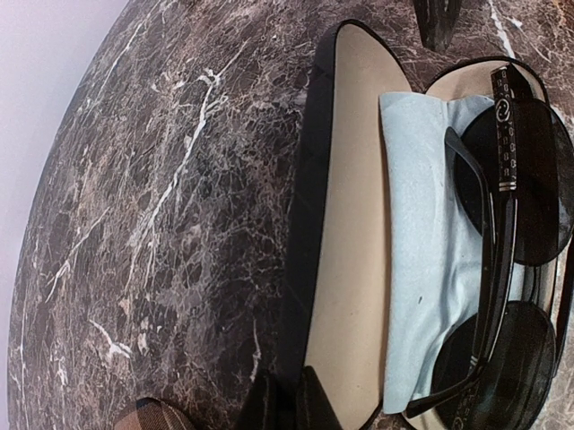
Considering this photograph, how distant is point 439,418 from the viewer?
9.5 centimetres

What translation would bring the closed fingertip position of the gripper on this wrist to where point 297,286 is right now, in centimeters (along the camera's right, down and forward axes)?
(0.2, -3.5, -1.1)

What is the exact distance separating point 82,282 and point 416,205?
290 millimetres

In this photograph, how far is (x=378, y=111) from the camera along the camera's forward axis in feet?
0.382

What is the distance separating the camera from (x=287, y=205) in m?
0.171

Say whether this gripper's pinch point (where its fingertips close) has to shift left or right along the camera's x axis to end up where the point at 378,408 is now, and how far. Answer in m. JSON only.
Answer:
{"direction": "right", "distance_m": 0.039}

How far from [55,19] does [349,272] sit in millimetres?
631

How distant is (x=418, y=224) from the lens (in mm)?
111

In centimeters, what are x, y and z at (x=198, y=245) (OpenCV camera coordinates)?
(-5.2, 1.9, 19.3)

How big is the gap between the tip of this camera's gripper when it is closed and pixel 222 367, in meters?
0.085

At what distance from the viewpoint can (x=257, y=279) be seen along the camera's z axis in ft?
0.549

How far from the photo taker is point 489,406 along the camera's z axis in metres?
0.079

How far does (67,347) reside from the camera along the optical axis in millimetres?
245

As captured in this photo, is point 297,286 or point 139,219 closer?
point 297,286

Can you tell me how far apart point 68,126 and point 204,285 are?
39.5 cm

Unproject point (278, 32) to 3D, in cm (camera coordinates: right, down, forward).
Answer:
(-0.1, -14.8, 21.8)

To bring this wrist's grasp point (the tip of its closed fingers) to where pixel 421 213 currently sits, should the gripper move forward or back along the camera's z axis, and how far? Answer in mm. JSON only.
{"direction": "forward", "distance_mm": 19}

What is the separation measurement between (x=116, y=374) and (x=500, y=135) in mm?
282

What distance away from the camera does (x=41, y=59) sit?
374mm

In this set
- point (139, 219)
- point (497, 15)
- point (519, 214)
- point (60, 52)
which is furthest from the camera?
point (60, 52)

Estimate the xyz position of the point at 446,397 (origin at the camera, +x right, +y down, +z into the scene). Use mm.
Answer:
(60, 65, 86)

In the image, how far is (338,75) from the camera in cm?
9.0

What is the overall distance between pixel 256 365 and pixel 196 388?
0.048 m

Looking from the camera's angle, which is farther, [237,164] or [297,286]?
[237,164]

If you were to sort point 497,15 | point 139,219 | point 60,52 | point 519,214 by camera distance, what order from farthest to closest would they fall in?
point 60,52
point 139,219
point 497,15
point 519,214

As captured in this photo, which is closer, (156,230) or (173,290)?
(173,290)

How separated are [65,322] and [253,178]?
256 millimetres
